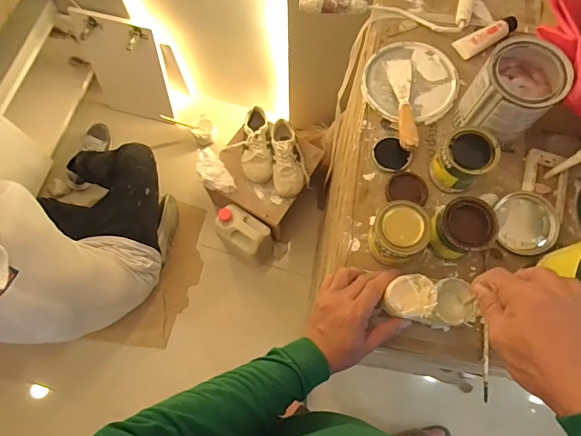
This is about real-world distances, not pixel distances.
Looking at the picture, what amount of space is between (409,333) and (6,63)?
1.207 meters

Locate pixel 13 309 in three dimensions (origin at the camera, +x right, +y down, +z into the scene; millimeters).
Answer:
(-617, 205, 901)

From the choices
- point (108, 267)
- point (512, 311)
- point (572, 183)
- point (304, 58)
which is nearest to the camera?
point (512, 311)

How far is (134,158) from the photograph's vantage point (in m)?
1.175

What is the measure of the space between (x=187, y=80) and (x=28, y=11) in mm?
489

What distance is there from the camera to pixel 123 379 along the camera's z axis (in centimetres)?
134.7

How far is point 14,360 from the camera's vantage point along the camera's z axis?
139.0 cm

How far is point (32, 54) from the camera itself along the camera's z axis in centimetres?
120.0

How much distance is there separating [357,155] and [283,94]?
904mm

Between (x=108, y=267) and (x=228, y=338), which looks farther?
(x=228, y=338)

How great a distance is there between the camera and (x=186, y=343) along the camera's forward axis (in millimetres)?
1396

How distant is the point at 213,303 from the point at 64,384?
0.761 metres

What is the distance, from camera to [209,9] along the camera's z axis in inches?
47.56

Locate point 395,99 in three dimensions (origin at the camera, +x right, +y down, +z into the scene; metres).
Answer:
(0.170, -0.192, 0.653)

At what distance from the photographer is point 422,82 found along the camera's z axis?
664mm

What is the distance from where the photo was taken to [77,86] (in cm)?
149.5

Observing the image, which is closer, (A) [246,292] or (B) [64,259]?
(B) [64,259]

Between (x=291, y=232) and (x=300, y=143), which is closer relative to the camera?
(x=300, y=143)

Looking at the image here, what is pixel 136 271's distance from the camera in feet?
3.971

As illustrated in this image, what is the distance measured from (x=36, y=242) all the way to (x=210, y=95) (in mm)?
783

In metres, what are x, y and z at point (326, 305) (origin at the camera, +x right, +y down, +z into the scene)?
(0.048, 0.115, 0.534)

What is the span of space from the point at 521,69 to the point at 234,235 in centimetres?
91.7

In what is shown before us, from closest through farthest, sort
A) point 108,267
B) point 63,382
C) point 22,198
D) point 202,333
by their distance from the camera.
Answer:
point 22,198, point 108,267, point 202,333, point 63,382
